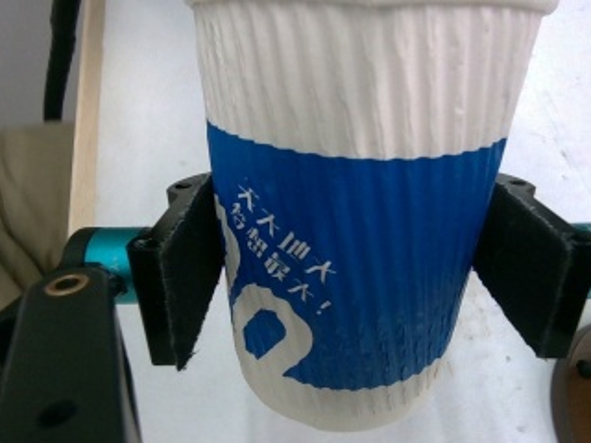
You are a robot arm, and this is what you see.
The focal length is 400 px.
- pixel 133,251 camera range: 2.9in
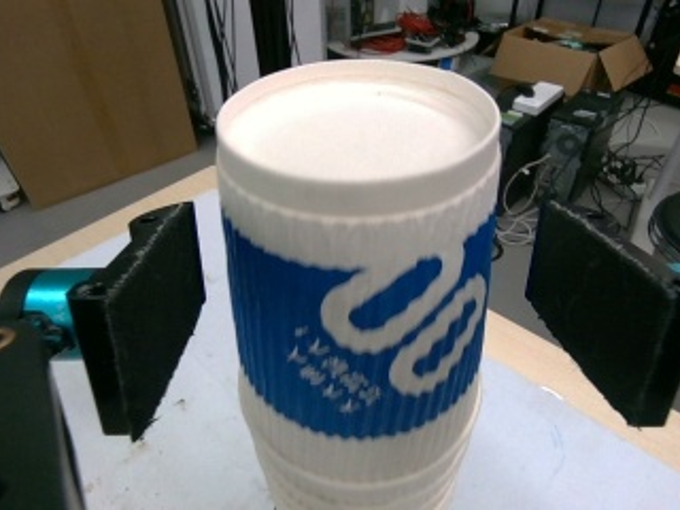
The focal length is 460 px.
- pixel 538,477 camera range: 15.2in
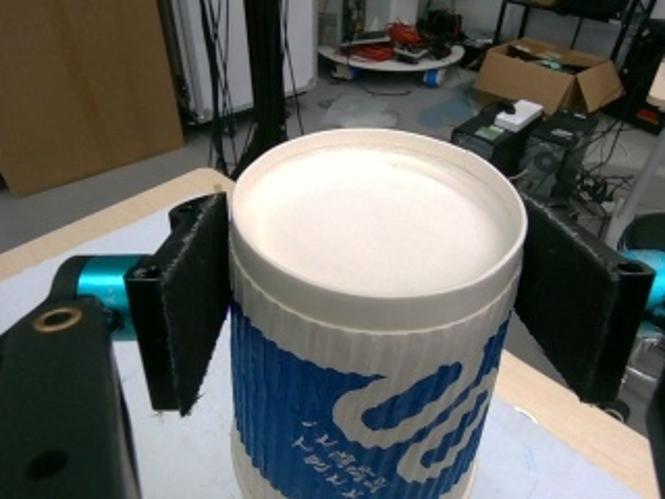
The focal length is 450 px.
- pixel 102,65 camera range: 68.5in
